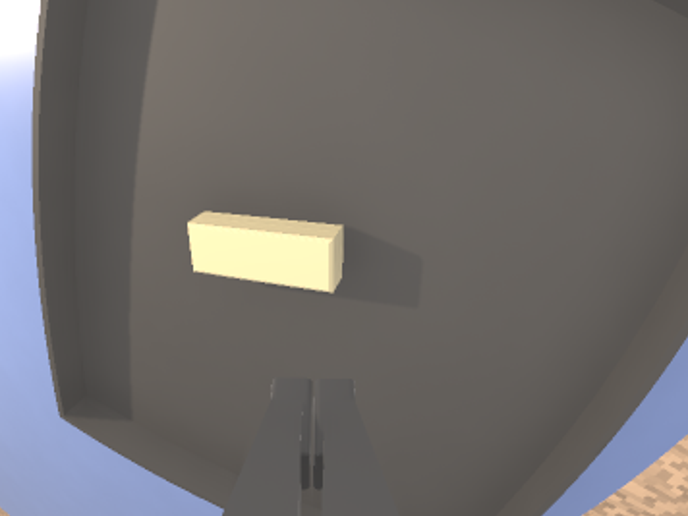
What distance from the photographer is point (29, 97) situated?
20.5cm

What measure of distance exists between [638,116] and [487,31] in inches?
2.41

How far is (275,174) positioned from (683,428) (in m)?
0.23

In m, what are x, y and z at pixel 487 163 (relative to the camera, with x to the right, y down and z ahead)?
(0.052, -0.033, 0.163)

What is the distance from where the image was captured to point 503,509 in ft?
0.76

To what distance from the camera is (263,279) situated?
18.7 cm

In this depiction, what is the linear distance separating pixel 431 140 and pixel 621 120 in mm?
70

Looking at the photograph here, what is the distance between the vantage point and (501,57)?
146 millimetres

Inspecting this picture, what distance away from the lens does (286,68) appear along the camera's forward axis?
16.6 centimetres

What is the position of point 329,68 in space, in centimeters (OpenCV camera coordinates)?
(-0.5, -6.8, 16.3)

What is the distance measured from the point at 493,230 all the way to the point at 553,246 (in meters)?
0.02

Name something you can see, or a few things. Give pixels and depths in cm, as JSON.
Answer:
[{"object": "block", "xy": [267, 250], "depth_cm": 18.1}, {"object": "tray", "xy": [408, 116], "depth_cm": 16.3}]

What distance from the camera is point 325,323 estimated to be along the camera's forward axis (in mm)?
209

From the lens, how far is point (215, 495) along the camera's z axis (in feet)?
0.85

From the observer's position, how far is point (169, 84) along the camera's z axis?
18.0 cm
